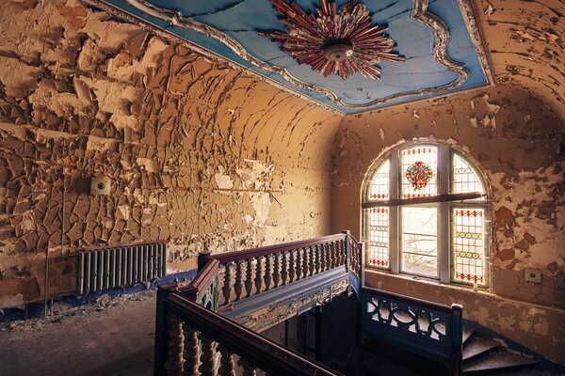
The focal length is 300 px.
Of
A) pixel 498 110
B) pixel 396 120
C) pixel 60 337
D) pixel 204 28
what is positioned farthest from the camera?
pixel 396 120

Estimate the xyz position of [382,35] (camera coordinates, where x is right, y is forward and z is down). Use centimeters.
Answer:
(122, 362, -187)

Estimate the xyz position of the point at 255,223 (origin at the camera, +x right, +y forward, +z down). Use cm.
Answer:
(-55, 606, 72)

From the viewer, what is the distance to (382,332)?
551 cm

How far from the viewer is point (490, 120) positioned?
18.9 ft

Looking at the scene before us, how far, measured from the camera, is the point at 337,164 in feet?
26.5

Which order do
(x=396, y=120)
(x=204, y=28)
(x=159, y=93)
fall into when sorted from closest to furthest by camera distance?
1. (x=204, y=28)
2. (x=159, y=93)
3. (x=396, y=120)

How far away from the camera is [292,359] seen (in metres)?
1.40

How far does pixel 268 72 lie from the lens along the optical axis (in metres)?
4.73

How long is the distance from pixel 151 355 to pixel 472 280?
620 cm

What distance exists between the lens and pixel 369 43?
3.83m

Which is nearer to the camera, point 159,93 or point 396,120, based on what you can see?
point 159,93

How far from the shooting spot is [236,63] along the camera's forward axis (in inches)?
173

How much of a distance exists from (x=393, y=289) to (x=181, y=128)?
19.0ft

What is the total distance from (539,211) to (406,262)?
9.05 ft

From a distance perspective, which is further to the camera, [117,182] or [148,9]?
[117,182]

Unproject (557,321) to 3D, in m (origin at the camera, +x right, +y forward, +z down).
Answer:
(4.63, 4.99, 2.26)

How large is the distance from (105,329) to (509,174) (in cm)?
687

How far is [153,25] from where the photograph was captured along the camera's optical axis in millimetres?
3428

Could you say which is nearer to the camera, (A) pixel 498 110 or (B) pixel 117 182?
(B) pixel 117 182

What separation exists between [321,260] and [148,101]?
3.54 meters

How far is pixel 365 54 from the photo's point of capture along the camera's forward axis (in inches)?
161

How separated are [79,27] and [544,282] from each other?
7.88 metres
